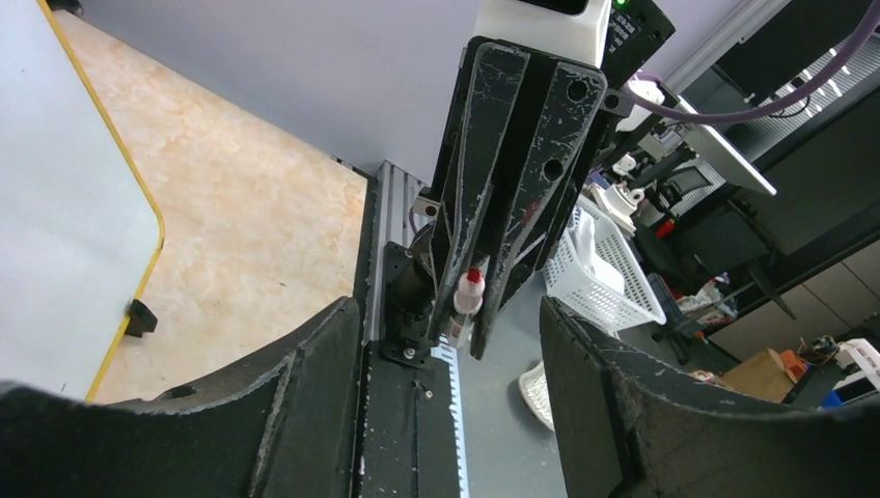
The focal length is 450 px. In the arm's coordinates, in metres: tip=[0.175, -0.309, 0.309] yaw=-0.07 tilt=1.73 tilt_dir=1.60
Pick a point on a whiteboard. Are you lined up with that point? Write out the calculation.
Whiteboard: at (81, 222)
Spot straight below the gripper: below the picture
Offset right in the picture: about -0.170 m
Offset up in the picture: about 0.143 m
Picture right, in the arm's axes = (cos(yaw), sin(yaw)) = (cos(-0.07), sin(-0.07)) = (0.998, -0.070)
Picture up, in the arm's axes = (-sin(yaw), cos(yaw)) = (0.070, 0.998)
Move = offset right * picture right + offset up * picture up = -0.170 * (0.998, -0.070) + 0.143 * (0.070, 0.998) = (-0.160, 0.155) m
Target = tip + move = (0.175, -0.309) + (-0.160, 0.155) = (0.015, -0.154) m
Distance to move = sqrt((-0.160)^2 + 0.155^2) = 0.223 m
Lined up (within 0.02 m)? 0.223 >= 0.02, so no
